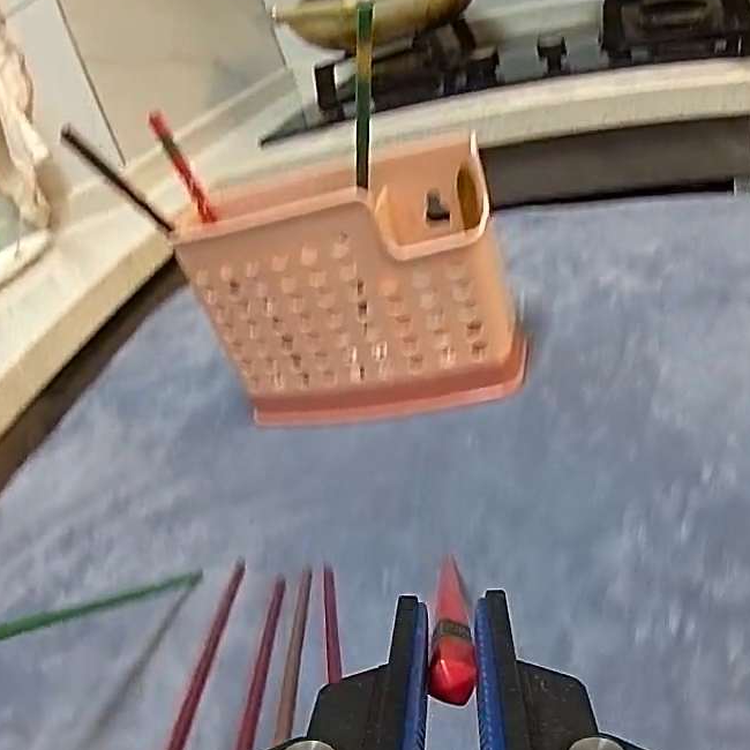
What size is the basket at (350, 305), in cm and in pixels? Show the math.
True size ≈ 16.2 cm
Opposite edges: (318, 167), (379, 417)
Size in the image = sqrt((379 - 318)^2 + (417 - 167)^2) = 257 px
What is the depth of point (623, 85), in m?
0.723
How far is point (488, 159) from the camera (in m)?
0.798
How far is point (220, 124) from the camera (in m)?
1.096
